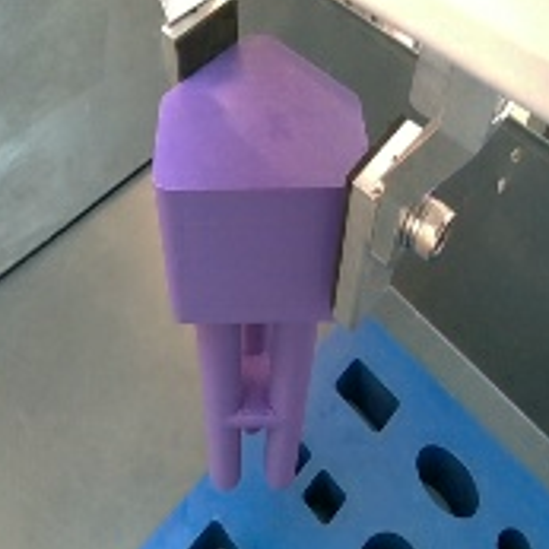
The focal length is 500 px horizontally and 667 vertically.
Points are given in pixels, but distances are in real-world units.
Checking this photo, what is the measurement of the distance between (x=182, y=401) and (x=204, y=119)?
31.9cm

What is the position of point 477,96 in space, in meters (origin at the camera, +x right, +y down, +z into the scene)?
(0.035, -0.023, 0.090)

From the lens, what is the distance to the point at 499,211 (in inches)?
14.82

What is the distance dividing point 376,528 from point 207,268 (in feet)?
0.812

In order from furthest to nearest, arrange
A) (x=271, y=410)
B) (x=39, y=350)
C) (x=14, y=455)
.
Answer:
(x=39, y=350) > (x=14, y=455) > (x=271, y=410)

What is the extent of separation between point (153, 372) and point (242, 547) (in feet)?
0.530

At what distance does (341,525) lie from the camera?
322 mm

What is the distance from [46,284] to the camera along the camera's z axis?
47.7 cm

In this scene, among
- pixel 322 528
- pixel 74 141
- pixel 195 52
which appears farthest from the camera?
pixel 74 141

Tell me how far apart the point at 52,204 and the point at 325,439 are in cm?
33.6

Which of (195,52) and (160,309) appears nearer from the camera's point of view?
(195,52)

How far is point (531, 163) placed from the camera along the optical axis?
34.6cm

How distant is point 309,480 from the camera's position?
0.336 m

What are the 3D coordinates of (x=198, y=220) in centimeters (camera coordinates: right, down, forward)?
(-1.8, -0.9, 11.8)

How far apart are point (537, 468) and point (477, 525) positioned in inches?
4.09

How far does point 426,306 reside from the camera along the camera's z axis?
458 millimetres

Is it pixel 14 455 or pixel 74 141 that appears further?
pixel 74 141

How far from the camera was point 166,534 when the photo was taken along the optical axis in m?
0.317

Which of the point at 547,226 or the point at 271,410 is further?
the point at 547,226

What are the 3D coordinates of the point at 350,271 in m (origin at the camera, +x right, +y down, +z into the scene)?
(0.018, 0.000, 0.122)

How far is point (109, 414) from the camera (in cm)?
41.2

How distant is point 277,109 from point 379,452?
0.263 meters

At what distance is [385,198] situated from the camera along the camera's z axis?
10.6cm
